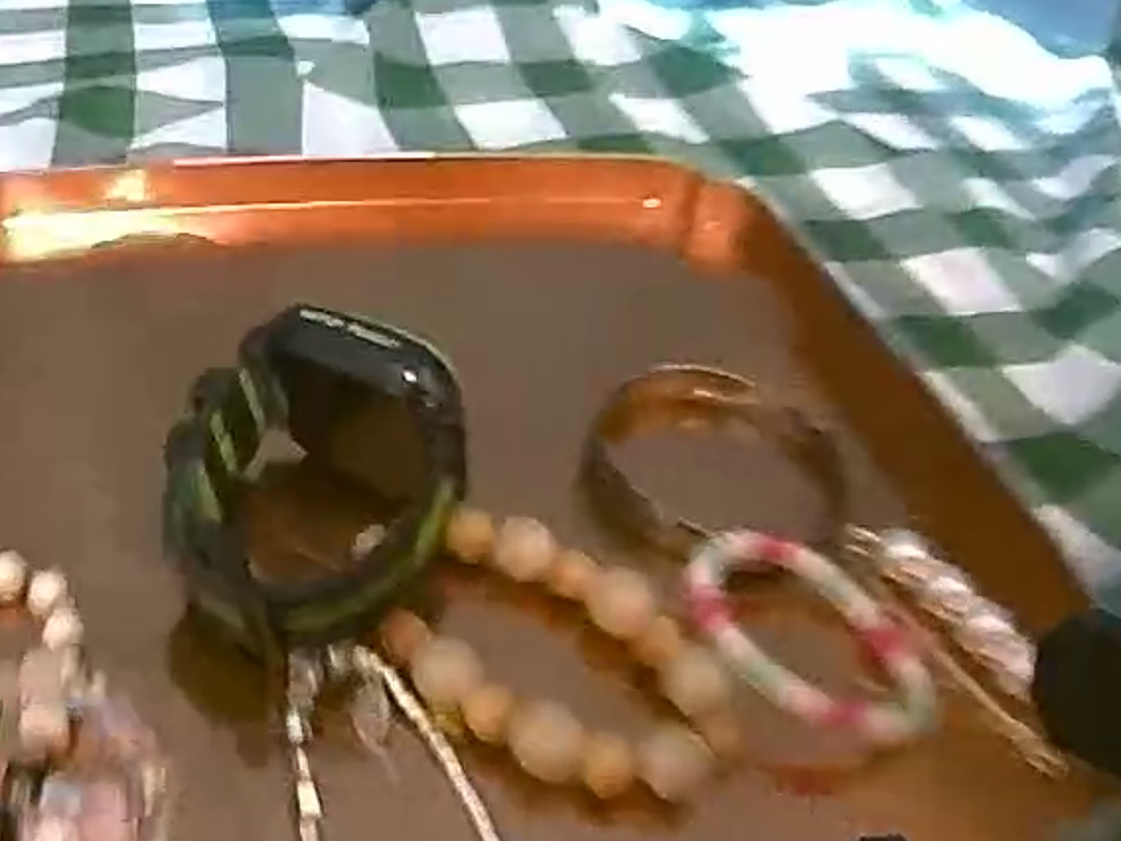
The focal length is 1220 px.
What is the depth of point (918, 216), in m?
0.389
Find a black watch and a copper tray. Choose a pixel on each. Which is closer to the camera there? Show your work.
Black watch: at (356, 391), depth ≈ 23.9 cm
Copper tray: at (50, 320), depth ≈ 30.9 cm
Depths: 23.9 < 30.9
Answer: black watch
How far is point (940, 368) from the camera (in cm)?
32.3
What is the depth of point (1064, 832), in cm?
18.6
